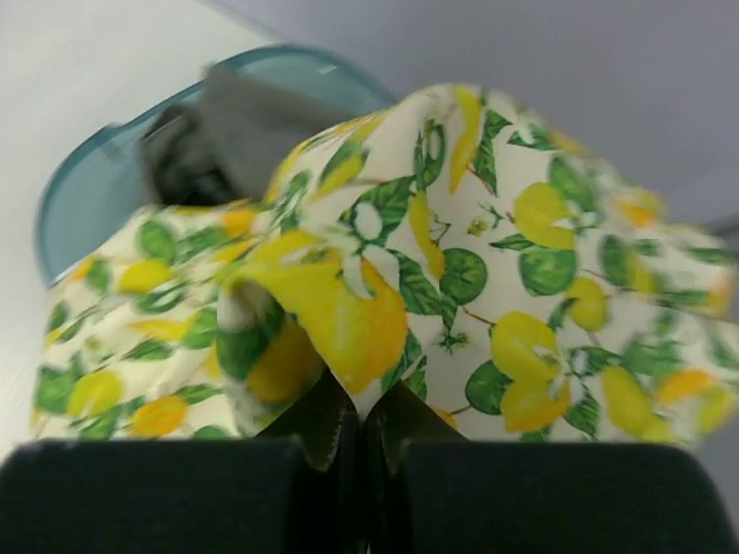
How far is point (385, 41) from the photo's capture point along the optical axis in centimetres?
38.3

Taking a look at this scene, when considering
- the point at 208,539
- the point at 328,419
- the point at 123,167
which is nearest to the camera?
the point at 208,539

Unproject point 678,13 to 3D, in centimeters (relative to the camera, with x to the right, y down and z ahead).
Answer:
(16.1, -13.7, 26.4)

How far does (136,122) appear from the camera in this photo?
0.320 meters

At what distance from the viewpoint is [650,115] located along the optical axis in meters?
0.337

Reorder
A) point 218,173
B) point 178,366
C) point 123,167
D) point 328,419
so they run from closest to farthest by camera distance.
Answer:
point 328,419, point 178,366, point 218,173, point 123,167

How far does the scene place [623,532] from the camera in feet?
0.099

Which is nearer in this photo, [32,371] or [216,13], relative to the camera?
[32,371]

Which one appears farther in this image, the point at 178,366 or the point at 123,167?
the point at 123,167

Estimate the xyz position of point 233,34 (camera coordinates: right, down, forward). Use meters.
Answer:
(-0.115, -0.205, 0.427)

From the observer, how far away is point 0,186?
1.220 feet

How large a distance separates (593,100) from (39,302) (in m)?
0.418

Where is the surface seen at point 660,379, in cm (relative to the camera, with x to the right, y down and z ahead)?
(10.3, 3.6, 17.8)

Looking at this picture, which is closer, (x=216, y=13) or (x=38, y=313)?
(x=38, y=313)

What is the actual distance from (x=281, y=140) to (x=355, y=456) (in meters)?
0.246

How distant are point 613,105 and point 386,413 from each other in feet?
1.086

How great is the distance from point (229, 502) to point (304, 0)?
1.356ft

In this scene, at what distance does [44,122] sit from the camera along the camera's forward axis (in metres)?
0.386

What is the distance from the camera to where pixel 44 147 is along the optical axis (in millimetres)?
383

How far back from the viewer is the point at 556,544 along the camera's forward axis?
1.17 inches

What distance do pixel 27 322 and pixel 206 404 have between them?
29.3 centimetres

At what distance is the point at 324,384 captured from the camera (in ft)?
0.347

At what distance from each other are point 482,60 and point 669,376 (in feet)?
0.856
